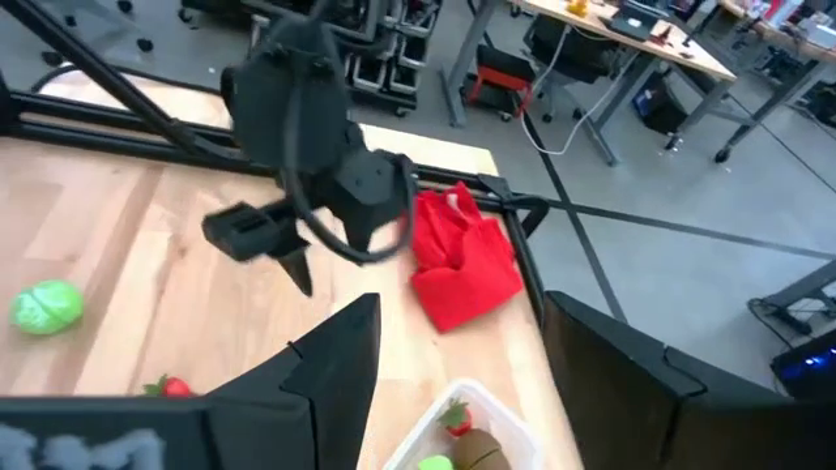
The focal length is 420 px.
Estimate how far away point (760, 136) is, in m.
4.291
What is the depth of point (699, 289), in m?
2.217
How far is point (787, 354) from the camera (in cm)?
193.9
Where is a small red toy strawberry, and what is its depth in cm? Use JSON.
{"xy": [457, 419], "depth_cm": 46.3}
